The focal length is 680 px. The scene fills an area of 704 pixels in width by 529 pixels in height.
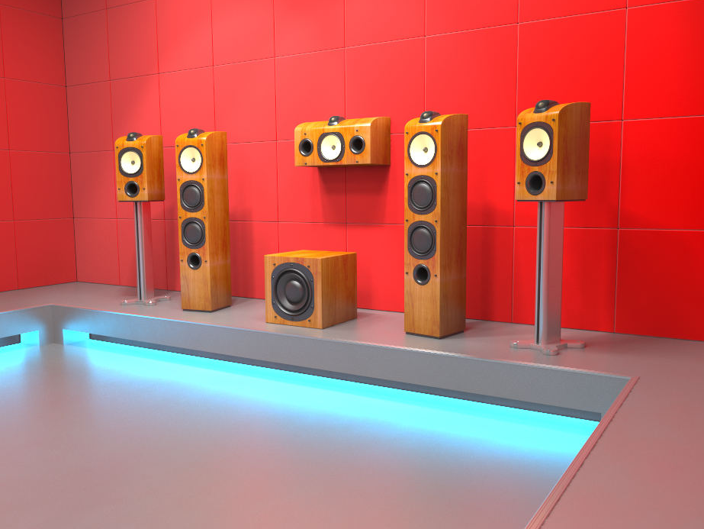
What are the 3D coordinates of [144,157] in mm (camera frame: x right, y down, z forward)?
(-1248, -642, 4057)

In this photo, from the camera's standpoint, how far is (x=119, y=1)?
4.77 m

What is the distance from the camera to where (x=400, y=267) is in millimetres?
3820

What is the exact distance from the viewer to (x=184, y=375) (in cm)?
347

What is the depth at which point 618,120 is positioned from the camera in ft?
10.4

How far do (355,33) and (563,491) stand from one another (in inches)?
116

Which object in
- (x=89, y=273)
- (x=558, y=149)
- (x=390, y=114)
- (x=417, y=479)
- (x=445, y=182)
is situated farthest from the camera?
(x=89, y=273)

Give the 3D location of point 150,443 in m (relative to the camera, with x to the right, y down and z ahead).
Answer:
(-0.76, 0.68, 2.53)

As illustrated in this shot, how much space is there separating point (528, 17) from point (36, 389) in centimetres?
300

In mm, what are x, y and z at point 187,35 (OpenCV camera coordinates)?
(-1089, -1511, 4471)

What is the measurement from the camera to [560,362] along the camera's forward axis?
8.91 ft

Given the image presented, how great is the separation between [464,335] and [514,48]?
4.73 feet

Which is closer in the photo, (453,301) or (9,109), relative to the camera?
(453,301)

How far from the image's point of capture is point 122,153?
4.09 meters

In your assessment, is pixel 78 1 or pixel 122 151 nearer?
pixel 122 151

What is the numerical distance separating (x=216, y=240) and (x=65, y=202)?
1.94 meters

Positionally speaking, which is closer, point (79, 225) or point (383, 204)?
point (383, 204)

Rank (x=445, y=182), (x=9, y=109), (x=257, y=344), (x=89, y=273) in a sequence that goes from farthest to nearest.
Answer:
(x=89, y=273), (x=9, y=109), (x=257, y=344), (x=445, y=182)

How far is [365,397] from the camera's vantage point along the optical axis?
3.09m

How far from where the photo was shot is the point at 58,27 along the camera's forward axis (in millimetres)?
5071

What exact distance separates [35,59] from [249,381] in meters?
3.16

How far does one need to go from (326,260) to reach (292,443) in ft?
3.65

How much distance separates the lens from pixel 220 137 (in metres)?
3.92
